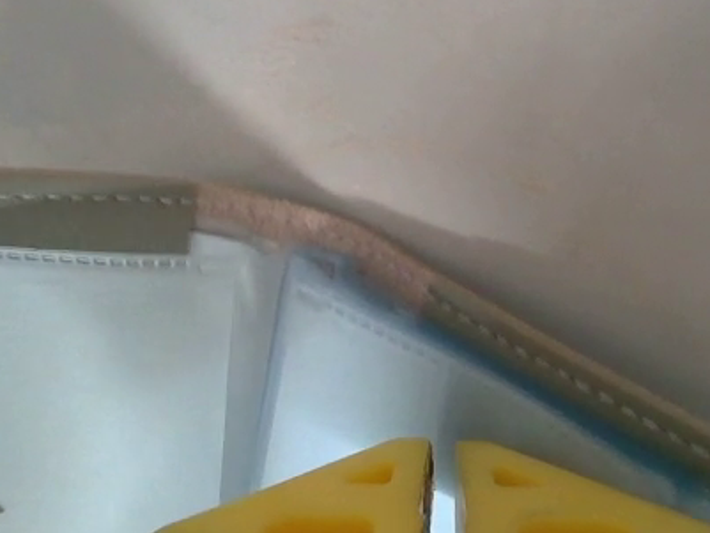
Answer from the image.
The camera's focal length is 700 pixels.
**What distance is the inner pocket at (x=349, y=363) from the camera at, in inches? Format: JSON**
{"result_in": 4.3}

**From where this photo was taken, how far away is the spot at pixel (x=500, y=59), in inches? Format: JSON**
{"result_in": 3.5}

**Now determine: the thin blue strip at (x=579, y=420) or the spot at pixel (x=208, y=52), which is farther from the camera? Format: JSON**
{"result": "spot at pixel (x=208, y=52)"}

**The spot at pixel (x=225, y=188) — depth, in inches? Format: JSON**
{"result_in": 4.7}

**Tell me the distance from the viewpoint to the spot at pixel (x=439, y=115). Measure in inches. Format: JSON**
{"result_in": 3.8}

